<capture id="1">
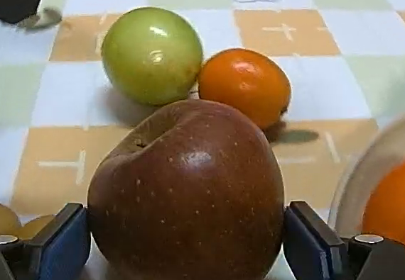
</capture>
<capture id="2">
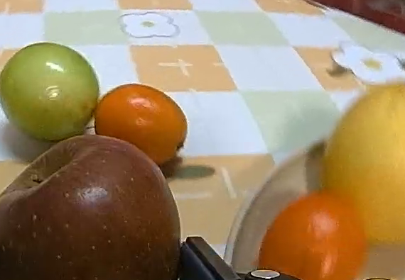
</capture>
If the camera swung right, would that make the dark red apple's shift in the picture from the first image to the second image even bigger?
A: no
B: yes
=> B
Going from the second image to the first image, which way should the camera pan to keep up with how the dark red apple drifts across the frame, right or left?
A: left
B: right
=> B
